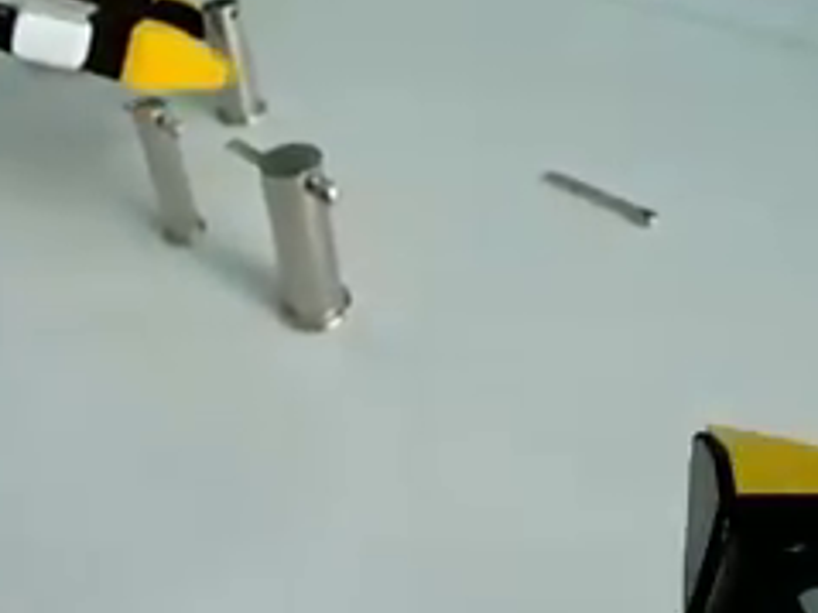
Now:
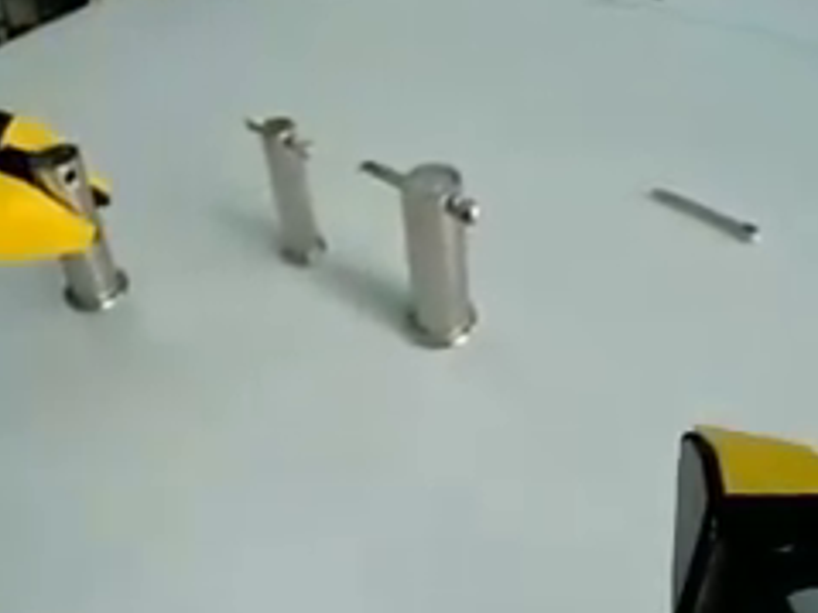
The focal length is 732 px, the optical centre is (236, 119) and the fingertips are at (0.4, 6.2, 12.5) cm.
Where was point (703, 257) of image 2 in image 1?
[603, 242]
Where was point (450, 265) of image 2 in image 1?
[315, 246]
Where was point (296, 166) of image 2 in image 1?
[169, 145]
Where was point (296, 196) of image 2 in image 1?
[172, 176]
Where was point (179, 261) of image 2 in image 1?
[68, 242]
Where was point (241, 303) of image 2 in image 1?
[125, 284]
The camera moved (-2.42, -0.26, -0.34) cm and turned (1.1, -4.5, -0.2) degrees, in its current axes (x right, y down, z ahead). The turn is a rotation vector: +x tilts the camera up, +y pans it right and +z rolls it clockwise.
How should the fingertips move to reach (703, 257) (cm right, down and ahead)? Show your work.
Same point in image 1: (603, 242)
Lens distortion: too large to triangulate
Depth: about 23.7 cm
Right of the camera: about 18.0 cm
Down from the camera: about 5.3 cm
Offset = (right, down, depth) - fingertips = (18.0, 5.3, 23.7) - (0.4, 6.2, 12.5) = (17.6, -0.9, 11.2) cm
Between the fingers? no
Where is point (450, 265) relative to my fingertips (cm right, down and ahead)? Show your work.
Same point in image 1: (315, 246)
Lens distortion: too large to triangulate
Depth: about 22.2 cm
Right of the camera: about 6.8 cm
Down from the camera: about 4.6 cm
Offset = (right, down, depth) - fingertips = (6.8, 4.6, 22.2) - (0.4, 6.2, 12.5) = (6.4, -1.6, 9.7) cm
Between the fingers? no
